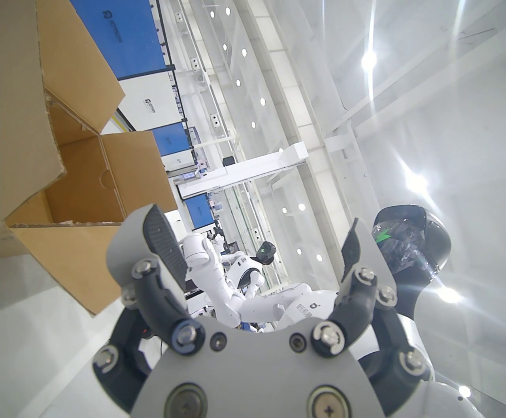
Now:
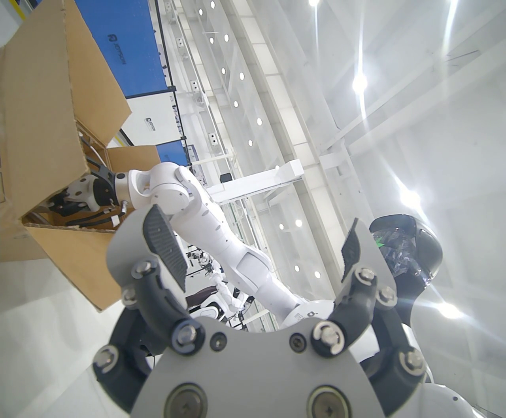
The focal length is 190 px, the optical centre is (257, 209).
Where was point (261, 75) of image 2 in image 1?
[265, 51]
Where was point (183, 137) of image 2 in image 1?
[184, 119]
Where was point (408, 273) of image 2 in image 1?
[415, 266]
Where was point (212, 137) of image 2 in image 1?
[214, 119]
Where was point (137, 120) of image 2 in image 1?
[136, 101]
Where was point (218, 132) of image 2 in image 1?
[220, 113]
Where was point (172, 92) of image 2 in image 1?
[171, 71]
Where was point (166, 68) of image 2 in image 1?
[164, 45]
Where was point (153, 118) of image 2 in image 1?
[152, 99]
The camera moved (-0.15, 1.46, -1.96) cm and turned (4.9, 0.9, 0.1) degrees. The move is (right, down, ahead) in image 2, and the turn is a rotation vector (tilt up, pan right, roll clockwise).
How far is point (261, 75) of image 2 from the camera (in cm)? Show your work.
In image 1: (265, 51)
Lens distortion: too large to triangulate
Depth ≈ 539.8 cm
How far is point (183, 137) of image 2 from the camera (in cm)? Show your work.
In image 1: (184, 119)
Lens distortion: small
Without the rotation = (184, 119) rotated by (-4.9, -0.9, -0.1) degrees = (183, 138)
Parallax in y = 138 − 137 = 1 px, too small to triangulate
Depth ≈ 389.2 cm
